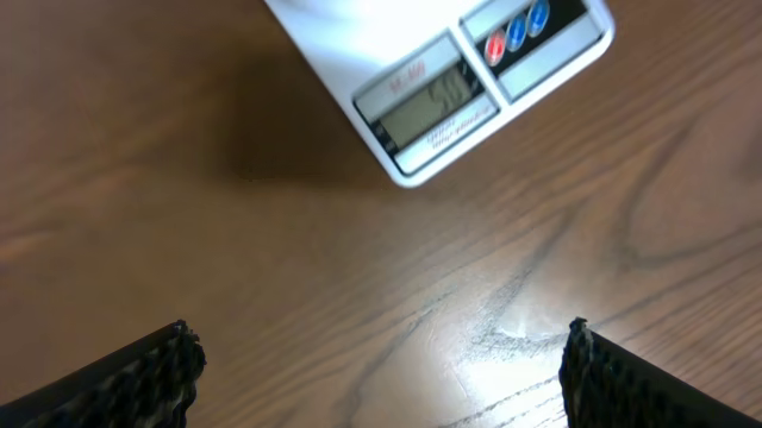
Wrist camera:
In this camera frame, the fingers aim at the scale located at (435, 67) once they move up.
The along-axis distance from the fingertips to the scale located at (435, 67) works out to sixteen centimetres.
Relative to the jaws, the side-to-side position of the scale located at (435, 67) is three centimetres right.
